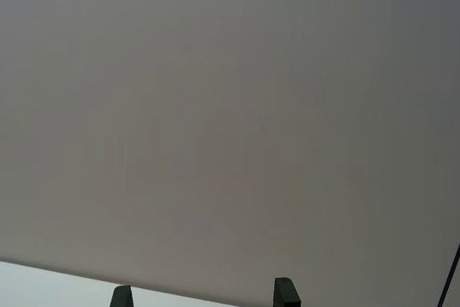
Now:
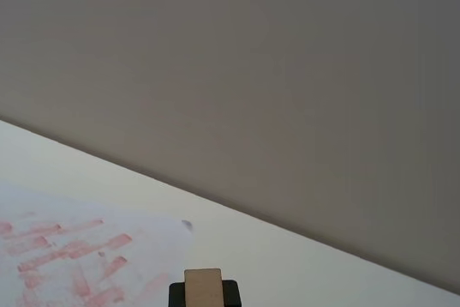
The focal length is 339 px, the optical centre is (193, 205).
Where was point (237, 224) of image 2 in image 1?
out of view
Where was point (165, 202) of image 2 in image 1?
[150, 305]
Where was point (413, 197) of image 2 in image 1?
[331, 262]
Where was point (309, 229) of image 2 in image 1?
[269, 305]
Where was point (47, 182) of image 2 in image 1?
[53, 305]
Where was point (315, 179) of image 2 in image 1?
[259, 263]
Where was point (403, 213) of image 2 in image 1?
[330, 276]
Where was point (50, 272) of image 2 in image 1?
out of view
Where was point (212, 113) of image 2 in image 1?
[172, 229]
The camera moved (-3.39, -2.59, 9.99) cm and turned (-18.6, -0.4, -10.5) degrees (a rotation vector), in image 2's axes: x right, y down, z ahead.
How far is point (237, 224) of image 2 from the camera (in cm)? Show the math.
Match in image 1: out of view, so can't triangulate
Estimated depth: about 35.1 cm
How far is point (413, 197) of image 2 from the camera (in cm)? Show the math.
Match in image 1: (331, 262)
Lens distortion: small
With the camera's turn undone = (331, 262) rotated by (18.6, 0.4, 10.5) degrees = (329, 176)
Disparity in x = 329 - 413 = -84 px
Pixels from centre = 329 - 193 = 136 px
Depth = (focal length * move right - pixels from centre * move ahead) / disparity = (339 * (-3.39) - 136 * 9.99) / (-84) = (-1149.21 - 1358.64) / (-84) = -2507.85 / (-84) = 29.9 cm
